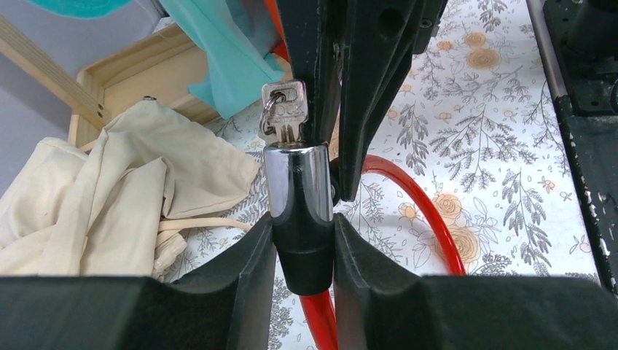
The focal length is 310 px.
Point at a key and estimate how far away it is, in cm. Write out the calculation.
Location: (284, 95)
Opposite edges: (263, 111), (307, 111)
Apparent span = 307 - 263 = 44 px
Real span ≈ 1.6 cm
Depth = focal length · real span / apparent span = 310 · 1.6 / 44 = 11.3 cm
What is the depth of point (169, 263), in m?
0.331
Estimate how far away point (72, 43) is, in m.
0.561
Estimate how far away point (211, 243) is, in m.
0.369
